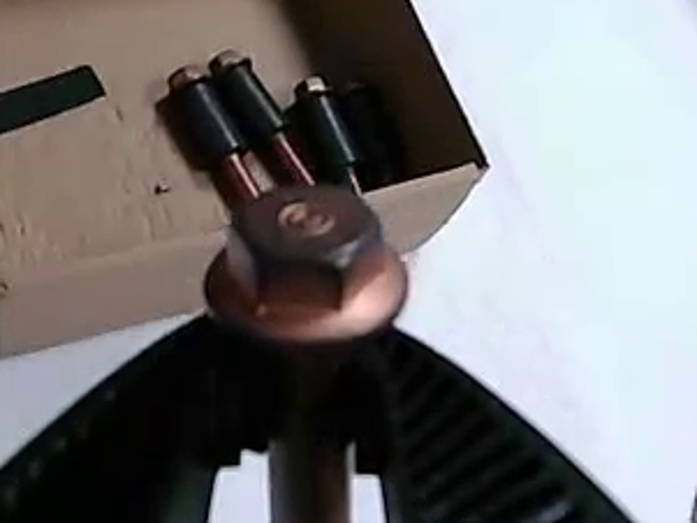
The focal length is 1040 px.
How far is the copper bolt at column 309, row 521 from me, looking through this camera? It's 13.0 centimeters away.
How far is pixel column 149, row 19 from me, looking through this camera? It's 47.2 centimeters away.
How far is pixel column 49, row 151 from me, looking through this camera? It's 42.8 centimeters away.
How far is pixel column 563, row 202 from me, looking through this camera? It's 49.3 centimeters away.
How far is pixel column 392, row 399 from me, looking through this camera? It's 11.5 centimeters away.
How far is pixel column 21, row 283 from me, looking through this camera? It's 33.1 centimeters away.
